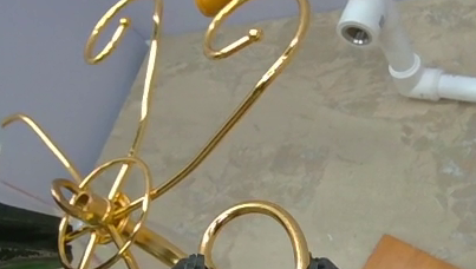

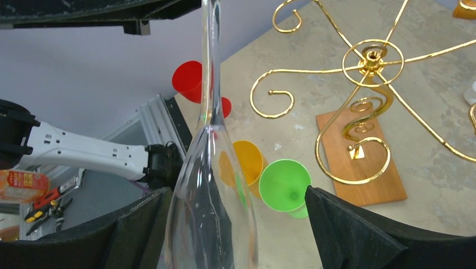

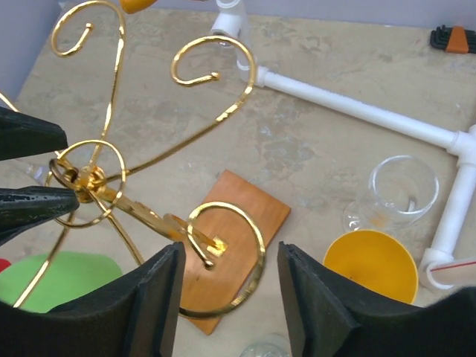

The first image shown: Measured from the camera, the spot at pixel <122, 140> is 0.811 m away.
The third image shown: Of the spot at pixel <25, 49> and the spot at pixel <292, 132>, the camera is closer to the spot at pixel <292, 132>.
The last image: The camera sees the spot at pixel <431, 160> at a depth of 0.476 m.
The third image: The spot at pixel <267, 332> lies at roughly 0.443 m from the camera.
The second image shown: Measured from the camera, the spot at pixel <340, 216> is 0.096 m away.
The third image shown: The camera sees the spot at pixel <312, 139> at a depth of 0.520 m.
